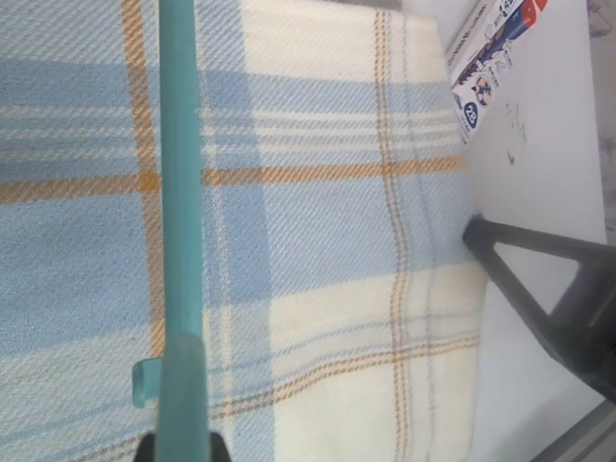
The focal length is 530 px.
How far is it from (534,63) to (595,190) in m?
0.159

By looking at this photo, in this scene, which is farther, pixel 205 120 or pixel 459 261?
pixel 459 261

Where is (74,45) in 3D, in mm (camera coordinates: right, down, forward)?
(-88, -66, 181)

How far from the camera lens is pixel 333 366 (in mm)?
292

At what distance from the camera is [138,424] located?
0.715ft

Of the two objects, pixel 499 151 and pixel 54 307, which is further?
pixel 499 151

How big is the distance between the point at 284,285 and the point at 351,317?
0.169 ft

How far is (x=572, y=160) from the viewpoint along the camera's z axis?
0.567 m

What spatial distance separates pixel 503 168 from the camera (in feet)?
1.561

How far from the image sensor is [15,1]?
0.163 meters

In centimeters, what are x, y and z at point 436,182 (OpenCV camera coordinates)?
(7.3, -3.0, 34.3)

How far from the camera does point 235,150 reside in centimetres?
23.7

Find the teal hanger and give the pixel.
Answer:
[179,100]

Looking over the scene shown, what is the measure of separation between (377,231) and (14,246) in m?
0.193

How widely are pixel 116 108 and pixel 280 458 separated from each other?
0.569ft

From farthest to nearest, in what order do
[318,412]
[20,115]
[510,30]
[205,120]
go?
[510,30] → [318,412] → [205,120] → [20,115]

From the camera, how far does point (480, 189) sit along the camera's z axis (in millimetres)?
452

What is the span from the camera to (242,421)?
0.252 m
